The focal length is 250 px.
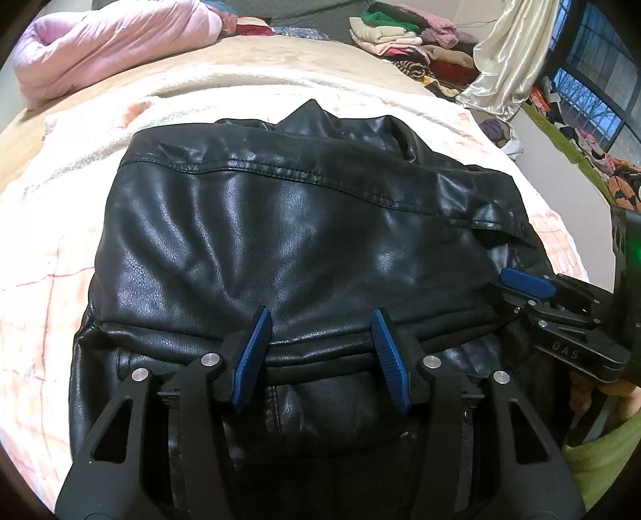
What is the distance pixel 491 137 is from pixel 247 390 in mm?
1654

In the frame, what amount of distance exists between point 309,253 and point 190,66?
2.136 ft

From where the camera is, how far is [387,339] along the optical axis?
9.3cm

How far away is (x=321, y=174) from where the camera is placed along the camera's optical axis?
0.523 ft

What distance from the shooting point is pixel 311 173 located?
15.6cm

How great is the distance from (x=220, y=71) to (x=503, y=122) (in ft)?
5.56

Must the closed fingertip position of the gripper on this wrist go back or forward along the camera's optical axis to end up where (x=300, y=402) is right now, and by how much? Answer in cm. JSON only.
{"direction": "back", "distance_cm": 2.7}

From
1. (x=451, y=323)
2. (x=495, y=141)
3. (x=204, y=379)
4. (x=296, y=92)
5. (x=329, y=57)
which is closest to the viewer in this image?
(x=204, y=379)

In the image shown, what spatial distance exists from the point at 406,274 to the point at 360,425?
95 millimetres

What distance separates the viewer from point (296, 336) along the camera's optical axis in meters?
0.11

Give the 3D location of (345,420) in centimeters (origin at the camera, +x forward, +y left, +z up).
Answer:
(10.0, -1.2, -7.9)

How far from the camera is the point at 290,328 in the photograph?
0.377 feet

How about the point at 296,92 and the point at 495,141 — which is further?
the point at 495,141

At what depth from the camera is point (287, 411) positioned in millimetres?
99

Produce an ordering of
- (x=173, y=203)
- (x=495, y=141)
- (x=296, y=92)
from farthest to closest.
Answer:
(x=495, y=141), (x=296, y=92), (x=173, y=203)

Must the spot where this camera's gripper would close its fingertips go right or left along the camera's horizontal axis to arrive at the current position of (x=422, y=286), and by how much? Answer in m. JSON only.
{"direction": "right", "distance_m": 0.067}

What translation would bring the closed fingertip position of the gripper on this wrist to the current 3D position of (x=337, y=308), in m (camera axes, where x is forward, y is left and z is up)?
(-0.004, -0.009, 0.008)

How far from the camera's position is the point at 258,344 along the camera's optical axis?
9.3 centimetres

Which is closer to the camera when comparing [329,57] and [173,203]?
[173,203]

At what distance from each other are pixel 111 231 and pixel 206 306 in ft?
0.23

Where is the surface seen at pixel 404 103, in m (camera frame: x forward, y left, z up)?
(0.442, -0.185, 0.334)

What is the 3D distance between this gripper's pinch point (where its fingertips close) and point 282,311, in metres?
0.02

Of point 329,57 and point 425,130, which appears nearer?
point 425,130

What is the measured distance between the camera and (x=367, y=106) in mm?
374

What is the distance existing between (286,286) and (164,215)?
7.6cm

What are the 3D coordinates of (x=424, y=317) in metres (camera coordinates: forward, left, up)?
(0.137, -0.062, -0.037)

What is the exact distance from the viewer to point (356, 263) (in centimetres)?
14.3
